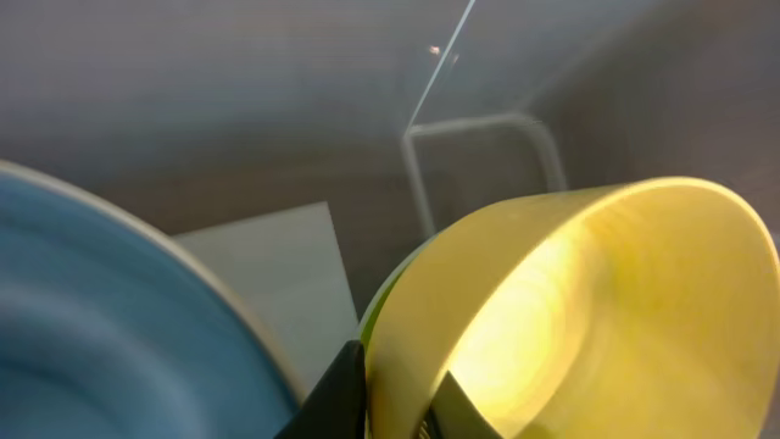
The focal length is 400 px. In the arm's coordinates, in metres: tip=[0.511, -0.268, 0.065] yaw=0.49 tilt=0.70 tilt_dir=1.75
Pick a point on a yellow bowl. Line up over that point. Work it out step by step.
Yellow bowl: at (586, 300)
Going straight down, the gripper lands at: (346, 336)
Error right in the image ≈ 0.075 m
Error up in the image ≈ 0.015 m
Image right, in the arm's axes = (cos(yaw), sin(yaw)) = (cos(0.49), sin(0.49)) = (0.882, 0.471)
Image up, in the arm's axes = (-sin(yaw), cos(yaw)) = (-0.471, 0.882)
Move = error right × image right + error up × image up = 0.075 × (0.882, 0.471) + 0.015 × (-0.471, 0.882) = (0.059, 0.049) m
Target = tip + move = (0.511, -0.268) + (0.059, 0.049) = (0.570, -0.219) m
Distance to move = √(0.059² + 0.049²) = 0.077 m
Lined up before moving (within 0.02 m)? 0.077 ≥ 0.02, so no
